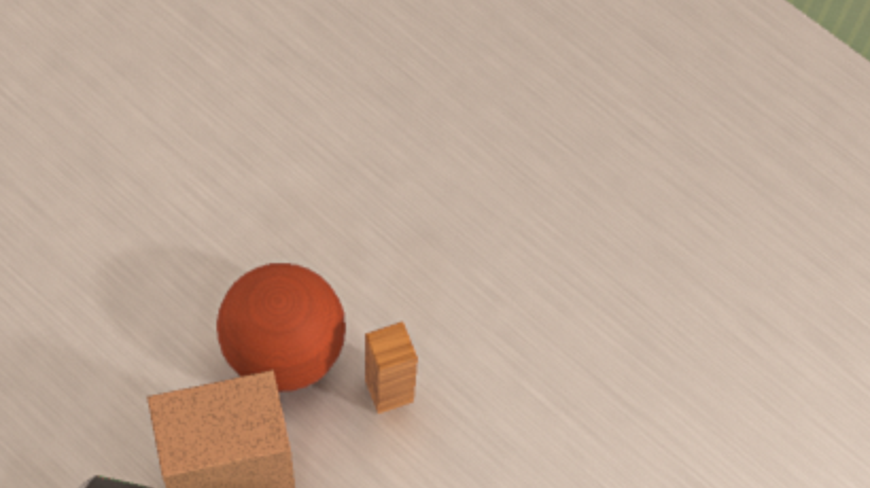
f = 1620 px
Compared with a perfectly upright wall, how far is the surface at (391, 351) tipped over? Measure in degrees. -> 89°
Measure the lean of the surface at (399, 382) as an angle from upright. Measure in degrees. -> 0°
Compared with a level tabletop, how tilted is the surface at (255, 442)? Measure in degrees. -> 1°
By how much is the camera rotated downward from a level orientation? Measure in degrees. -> 64°
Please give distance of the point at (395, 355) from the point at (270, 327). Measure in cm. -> 6 centimetres
